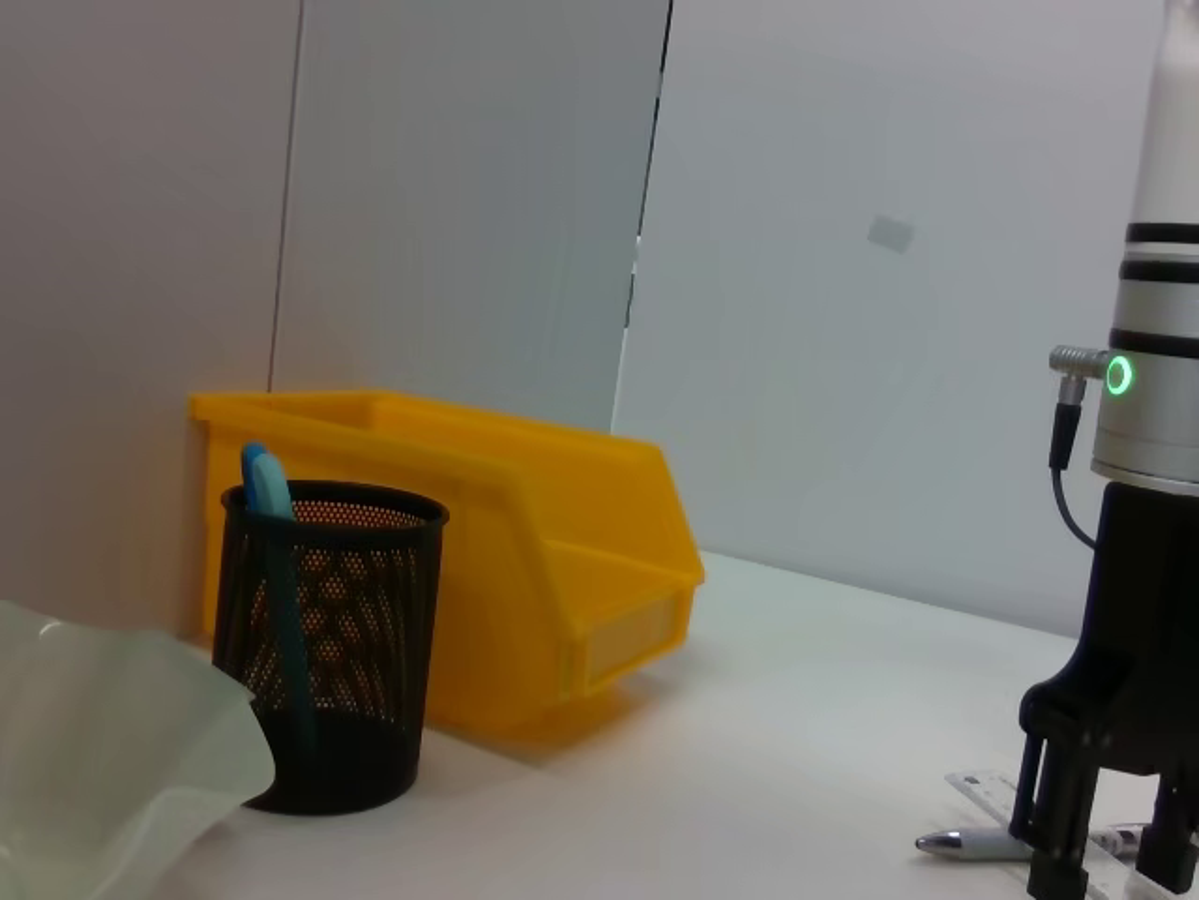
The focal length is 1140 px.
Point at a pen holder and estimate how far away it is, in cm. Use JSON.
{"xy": [330, 638], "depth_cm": 40.2}
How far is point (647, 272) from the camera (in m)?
0.931
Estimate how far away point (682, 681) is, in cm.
60.1
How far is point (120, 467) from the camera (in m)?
0.512
